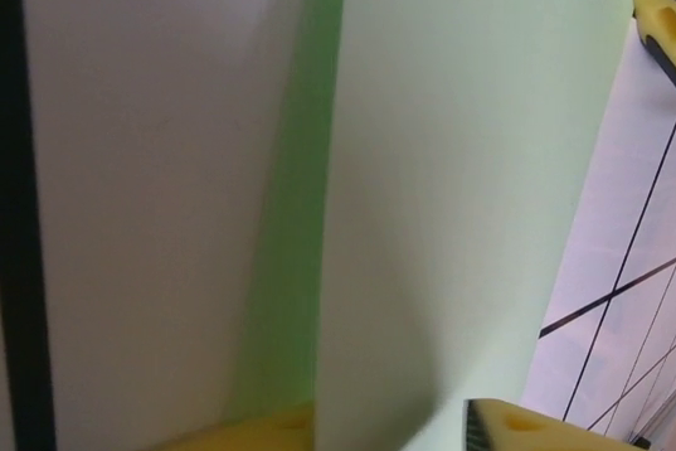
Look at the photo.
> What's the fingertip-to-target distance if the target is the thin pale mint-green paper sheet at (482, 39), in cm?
Approx. 7.1 cm.
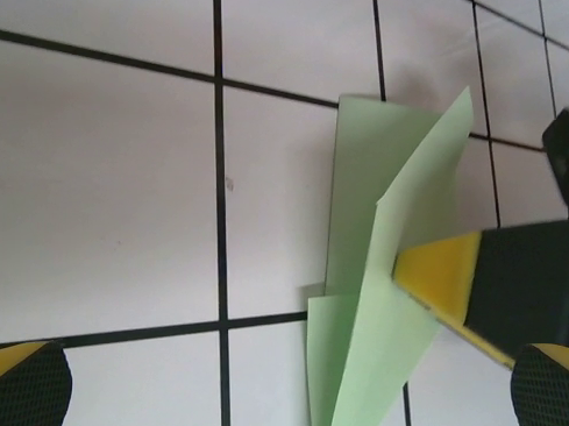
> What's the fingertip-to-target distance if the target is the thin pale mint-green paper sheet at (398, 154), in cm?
Approx. 17.9 cm.
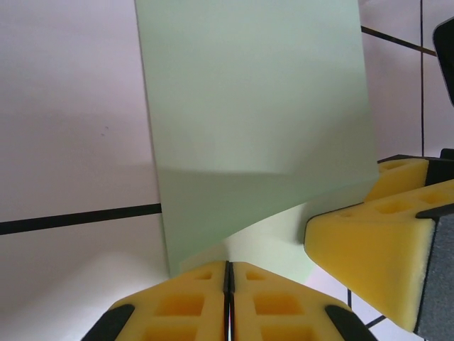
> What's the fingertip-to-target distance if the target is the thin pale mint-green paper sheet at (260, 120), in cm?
Approx. 7.7 cm.
